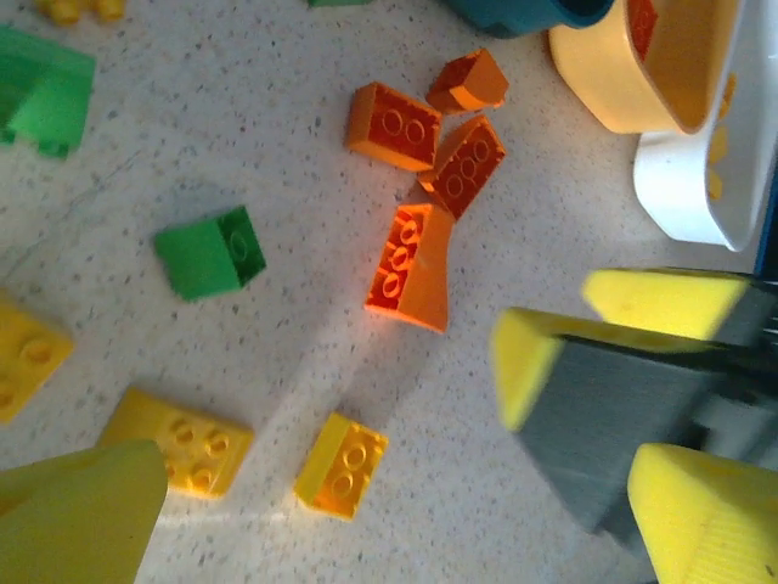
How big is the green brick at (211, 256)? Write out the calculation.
Physical size ≈ 4.0 cm
Opposite edges: (167, 271), (256, 242)
Apparent size = sqrt((256 - 167)^2 + (271 - 242)^2) = 94 px
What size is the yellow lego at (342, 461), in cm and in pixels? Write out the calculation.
Physical size ≈ 4.7 cm
Opposite edges: (319, 510), (360, 426)
Apparent size = sqrt((360 - 319)^2 + (510 - 426)^2) = 93 px
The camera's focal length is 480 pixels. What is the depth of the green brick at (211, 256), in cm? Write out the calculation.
Distance = focal length * physical size / apparent size = 480 * 4.0 / 94 = 20.4 cm
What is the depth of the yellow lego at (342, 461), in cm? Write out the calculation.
Distance = focal length * physical size / apparent size = 480 * 4.7 / 93 = 24.3 cm
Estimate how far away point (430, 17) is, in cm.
28.5
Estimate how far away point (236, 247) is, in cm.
20.7
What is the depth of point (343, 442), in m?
0.247
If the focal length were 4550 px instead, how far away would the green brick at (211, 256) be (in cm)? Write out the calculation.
Distance = focal length * physical size / apparent size = 4550 * 4.0 / 94 = 193.6 cm
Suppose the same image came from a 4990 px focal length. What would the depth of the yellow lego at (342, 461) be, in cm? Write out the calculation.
Distance = focal length * physical size / apparent size = 4990 * 4.7 / 93 = 252.2 cm
